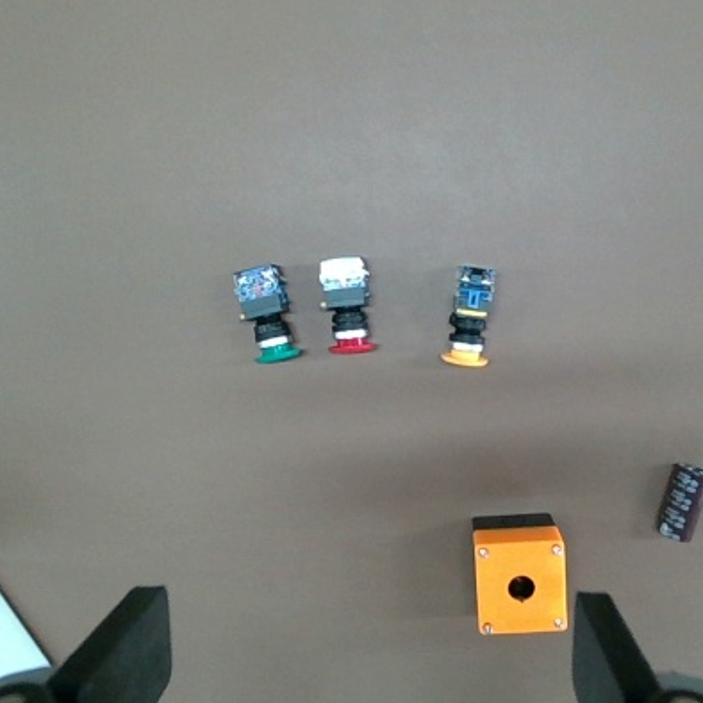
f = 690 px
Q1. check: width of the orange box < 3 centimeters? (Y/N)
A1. N.

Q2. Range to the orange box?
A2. 55.5 centimeters.

